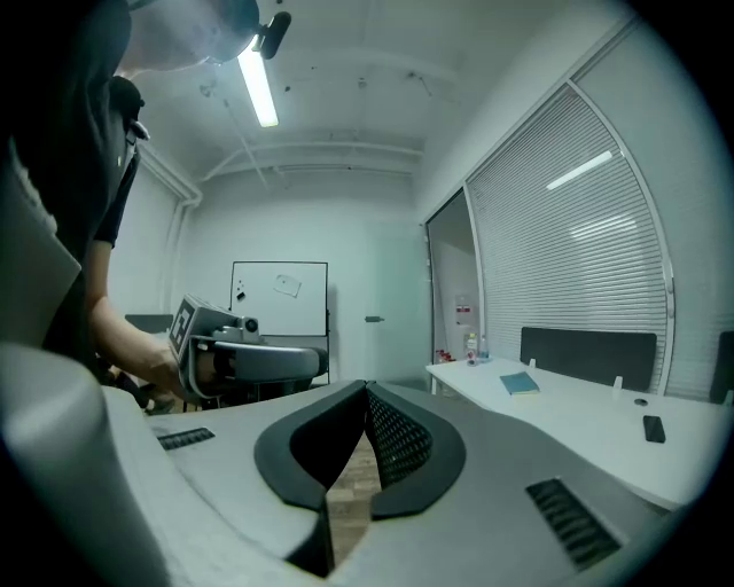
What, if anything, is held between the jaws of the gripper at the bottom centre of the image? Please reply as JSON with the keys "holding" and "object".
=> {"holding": false, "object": null}
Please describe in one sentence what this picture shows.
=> A wide-angle view from a gripper with dark jaws shows a white-walled office in which a person on the left holds a grey device, with a whiteboard at the back and a white desk on the right.
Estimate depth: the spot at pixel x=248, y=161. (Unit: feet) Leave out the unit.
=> 6.4
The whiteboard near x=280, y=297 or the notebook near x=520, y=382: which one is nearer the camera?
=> notebook
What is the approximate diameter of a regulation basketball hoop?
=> About 46 centimetres (18 inches).
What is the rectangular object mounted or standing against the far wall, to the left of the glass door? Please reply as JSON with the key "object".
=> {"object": "whiteboard"}
